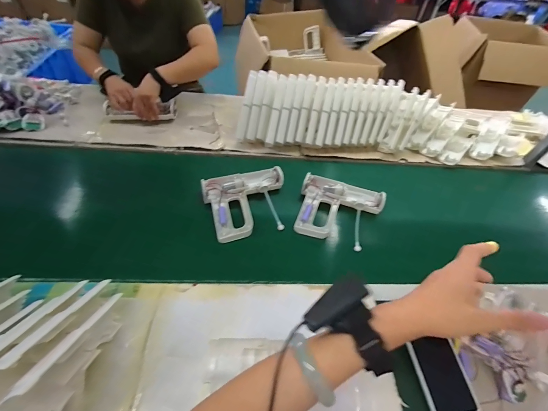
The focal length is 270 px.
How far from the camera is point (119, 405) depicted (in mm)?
432

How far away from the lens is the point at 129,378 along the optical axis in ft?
1.49

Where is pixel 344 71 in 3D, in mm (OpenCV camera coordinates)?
(274, -520, 1050)

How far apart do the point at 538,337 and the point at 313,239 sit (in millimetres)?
478

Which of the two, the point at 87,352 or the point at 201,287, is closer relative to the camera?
the point at 87,352

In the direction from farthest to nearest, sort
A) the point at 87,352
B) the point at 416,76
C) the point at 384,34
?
the point at 416,76 → the point at 384,34 → the point at 87,352

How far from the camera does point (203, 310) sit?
0.52 m

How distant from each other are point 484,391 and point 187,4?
1.27 meters

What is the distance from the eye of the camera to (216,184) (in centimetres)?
70.7

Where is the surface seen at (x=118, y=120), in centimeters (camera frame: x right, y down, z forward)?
(-49.6, -27.2, 86.2)

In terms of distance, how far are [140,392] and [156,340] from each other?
78 mm

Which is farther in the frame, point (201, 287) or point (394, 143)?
point (394, 143)

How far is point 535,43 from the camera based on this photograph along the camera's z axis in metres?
1.49

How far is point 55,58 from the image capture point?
3.586ft

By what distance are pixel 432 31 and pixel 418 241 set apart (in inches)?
53.74

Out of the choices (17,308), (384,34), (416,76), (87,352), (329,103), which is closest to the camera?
(87,352)

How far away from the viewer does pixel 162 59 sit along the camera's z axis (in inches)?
44.39

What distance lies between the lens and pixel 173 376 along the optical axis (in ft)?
1.54

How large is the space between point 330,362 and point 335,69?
3.451ft

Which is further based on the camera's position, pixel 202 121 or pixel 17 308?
pixel 202 121

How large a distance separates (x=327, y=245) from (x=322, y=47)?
133.6 centimetres

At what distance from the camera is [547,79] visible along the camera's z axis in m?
1.55

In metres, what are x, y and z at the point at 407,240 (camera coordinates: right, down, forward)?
(0.347, 0.091, 0.703)
